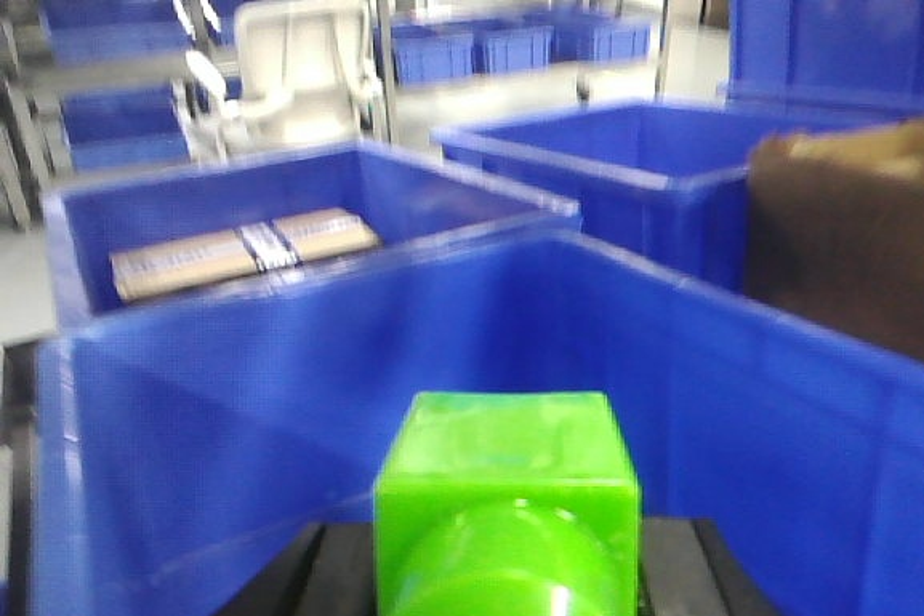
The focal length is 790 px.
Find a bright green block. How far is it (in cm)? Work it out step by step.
Position in the image: (505, 530)
Endpoints: (375, 580), (638, 580)
Size in the image = 638 - 375 = 263 px
Actual size ≈ 3.1 cm
Depth = focal length * actual size / size in the image = 790 * 3.1 / 263 = 9.3 cm
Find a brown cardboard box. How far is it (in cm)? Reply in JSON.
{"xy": [895, 242], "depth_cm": 52.2}
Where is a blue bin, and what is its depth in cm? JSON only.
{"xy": [241, 434], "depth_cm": 48.7}
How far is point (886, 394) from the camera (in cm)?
33.6
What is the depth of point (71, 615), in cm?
23.9
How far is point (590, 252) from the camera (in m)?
0.52
